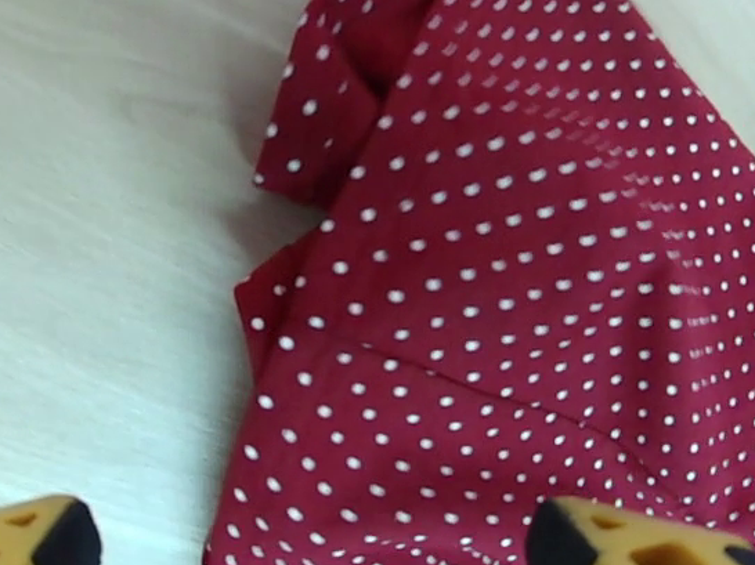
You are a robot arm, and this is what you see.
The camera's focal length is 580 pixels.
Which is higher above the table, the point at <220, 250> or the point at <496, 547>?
the point at <496, 547>
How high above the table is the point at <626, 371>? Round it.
2 cm
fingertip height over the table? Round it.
11 cm
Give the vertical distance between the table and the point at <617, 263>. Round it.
2 cm
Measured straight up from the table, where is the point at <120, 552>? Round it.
0 cm
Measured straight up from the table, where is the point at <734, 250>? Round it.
2 cm
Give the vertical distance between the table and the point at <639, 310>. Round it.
2 cm
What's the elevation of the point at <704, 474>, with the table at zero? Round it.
4 cm
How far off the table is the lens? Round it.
19 cm
